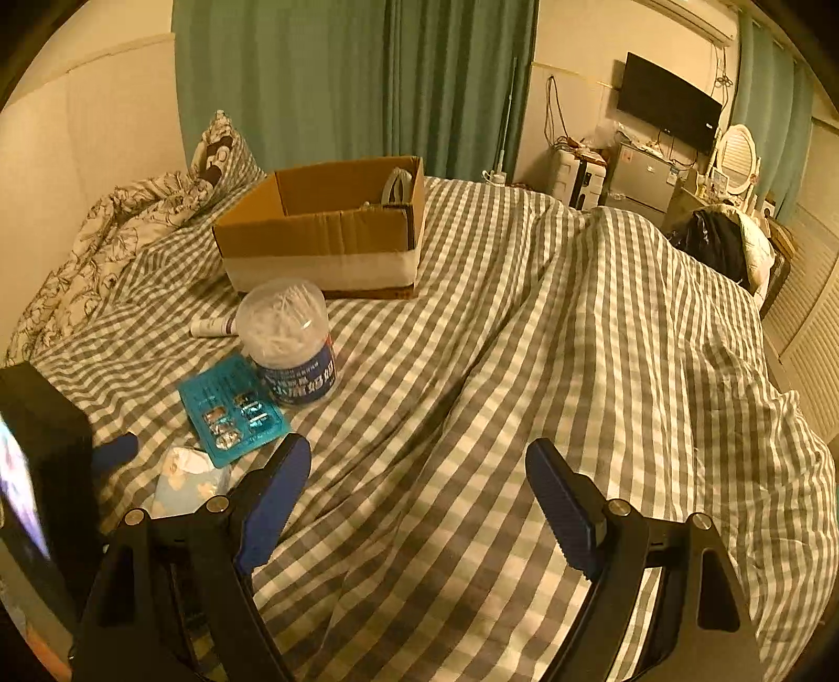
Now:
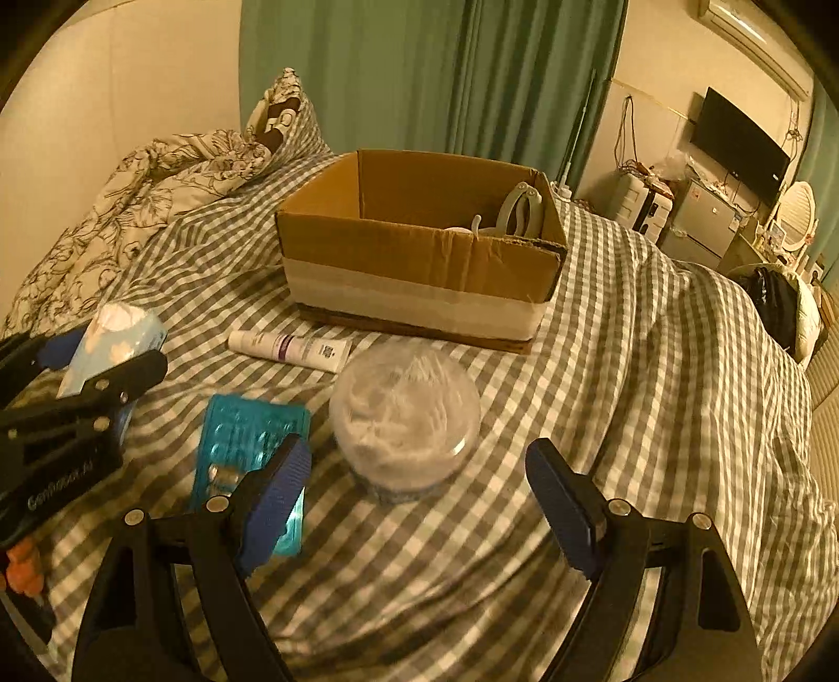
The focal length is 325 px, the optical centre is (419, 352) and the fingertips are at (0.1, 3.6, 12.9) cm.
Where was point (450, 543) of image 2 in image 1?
[342, 430]
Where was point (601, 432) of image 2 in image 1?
[475, 341]
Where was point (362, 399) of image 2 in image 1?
[259, 320]
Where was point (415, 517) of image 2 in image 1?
[315, 414]
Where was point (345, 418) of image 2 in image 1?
[252, 336]
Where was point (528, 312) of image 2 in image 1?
[398, 260]
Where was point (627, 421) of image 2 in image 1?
[504, 329]
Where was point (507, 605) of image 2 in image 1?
[397, 482]
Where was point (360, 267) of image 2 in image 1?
[274, 253]
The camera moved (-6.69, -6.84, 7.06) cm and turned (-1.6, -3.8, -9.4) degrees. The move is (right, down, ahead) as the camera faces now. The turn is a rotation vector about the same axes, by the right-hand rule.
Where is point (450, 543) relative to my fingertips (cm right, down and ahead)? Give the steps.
Match in image 1: (342, 430)
Lens distortion: too large to triangulate
Depth ≈ 16.5 cm
Right of the camera ≈ 1.8 cm
Down from the camera ≈ 11.1 cm
From the fingertips = (right, down, depth) − fingertips = (1.8, 11.1, 16.5) − (0.1, 3.6, 12.9) = (1.7, 7.5, 3.6) cm
Between the fingers? no
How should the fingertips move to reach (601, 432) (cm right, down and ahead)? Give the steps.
Match in image 1: (475, 341)
Lens distortion: too large to triangulate
Depth ≈ 21.4 cm
Right of the camera ≈ 13.9 cm
Down from the camera ≈ 6.1 cm
From the fingertips = (right, down, depth) − fingertips = (13.9, 6.1, 21.4) − (0.1, 3.6, 12.9) = (13.8, 2.5, 8.5) cm
Between the fingers? no
